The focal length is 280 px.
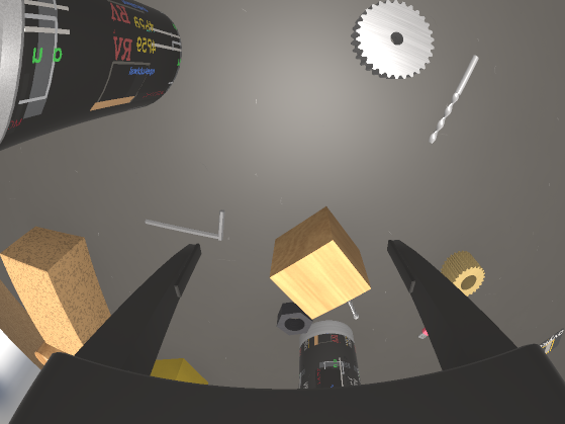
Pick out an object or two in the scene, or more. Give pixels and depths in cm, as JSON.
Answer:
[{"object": "bolt", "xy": [353, 310], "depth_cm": 21.8}, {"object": "cube", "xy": [318, 264], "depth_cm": 15.3}, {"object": "can", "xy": [56, 55], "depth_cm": 5.5}, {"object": "hex key", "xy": [192, 231], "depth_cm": 19.5}, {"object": "gear", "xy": [381, 46], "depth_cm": 12.4}, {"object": "nut", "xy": [293, 323], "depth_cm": 22.6}]

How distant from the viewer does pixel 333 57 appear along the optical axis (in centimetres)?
14.3

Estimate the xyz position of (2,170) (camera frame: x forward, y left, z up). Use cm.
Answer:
(18.8, 28.7, 3.8)

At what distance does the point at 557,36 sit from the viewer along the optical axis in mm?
111

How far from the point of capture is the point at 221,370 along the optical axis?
27.6 cm

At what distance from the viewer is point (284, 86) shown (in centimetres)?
15.3

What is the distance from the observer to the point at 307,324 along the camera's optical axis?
21.4 cm

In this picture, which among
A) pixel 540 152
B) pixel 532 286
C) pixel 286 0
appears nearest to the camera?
pixel 286 0

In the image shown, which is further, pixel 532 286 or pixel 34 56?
pixel 532 286

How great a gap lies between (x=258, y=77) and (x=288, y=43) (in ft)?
0.088

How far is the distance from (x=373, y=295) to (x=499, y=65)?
0.649 feet

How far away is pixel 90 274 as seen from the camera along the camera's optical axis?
21.9cm

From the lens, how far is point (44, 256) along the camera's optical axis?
17.6 cm

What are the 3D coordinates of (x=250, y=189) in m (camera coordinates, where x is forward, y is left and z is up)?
(0.182, 0.021, 0.014)

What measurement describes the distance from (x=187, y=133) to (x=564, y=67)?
290 millimetres

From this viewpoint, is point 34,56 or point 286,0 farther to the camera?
point 286,0

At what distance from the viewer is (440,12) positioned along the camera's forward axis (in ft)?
0.405

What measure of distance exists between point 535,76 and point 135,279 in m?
0.362
